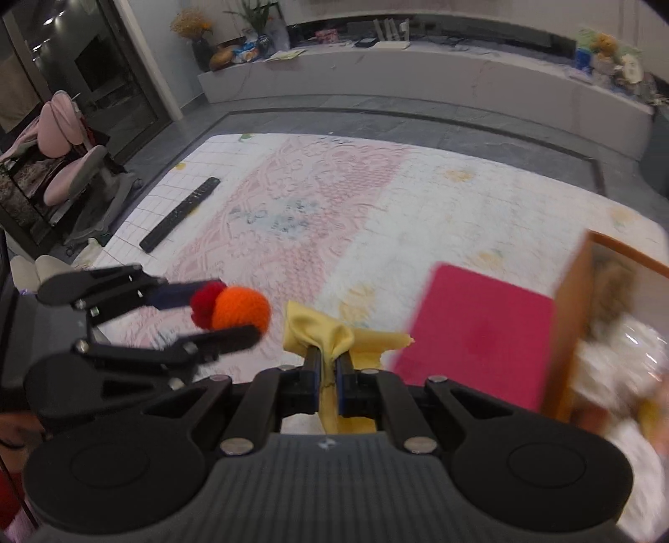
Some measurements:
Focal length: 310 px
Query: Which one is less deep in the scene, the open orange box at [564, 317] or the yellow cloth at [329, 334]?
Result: yellow cloth
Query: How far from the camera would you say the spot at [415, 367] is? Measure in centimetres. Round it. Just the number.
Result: 22
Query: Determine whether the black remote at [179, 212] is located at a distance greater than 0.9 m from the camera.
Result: No.
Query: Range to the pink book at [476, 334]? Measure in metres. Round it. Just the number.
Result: 0.22
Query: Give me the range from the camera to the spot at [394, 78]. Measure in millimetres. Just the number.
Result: 1406
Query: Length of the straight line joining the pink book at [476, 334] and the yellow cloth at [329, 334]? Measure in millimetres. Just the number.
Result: 148
